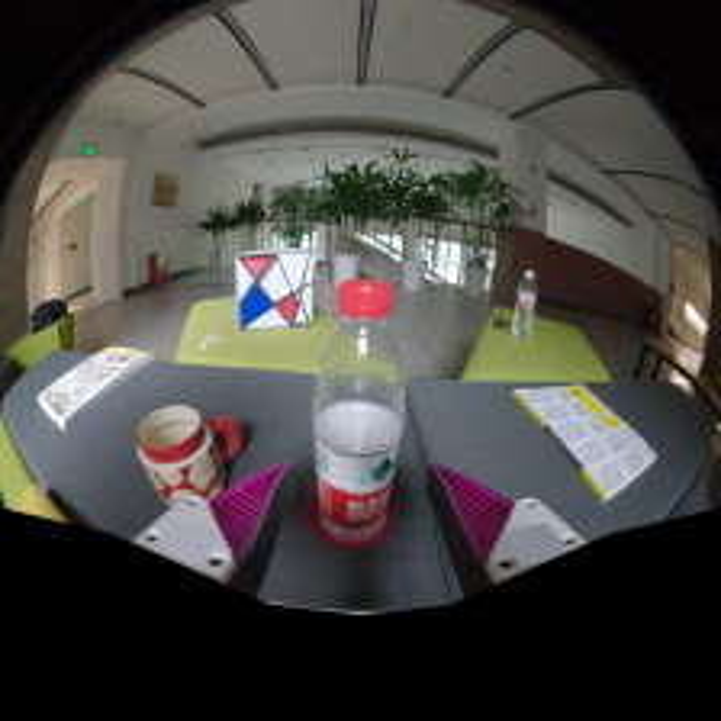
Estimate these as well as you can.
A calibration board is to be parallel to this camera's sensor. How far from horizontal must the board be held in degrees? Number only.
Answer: 66
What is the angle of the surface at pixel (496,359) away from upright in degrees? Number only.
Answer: 88
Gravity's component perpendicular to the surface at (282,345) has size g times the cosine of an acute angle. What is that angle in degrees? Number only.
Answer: 1
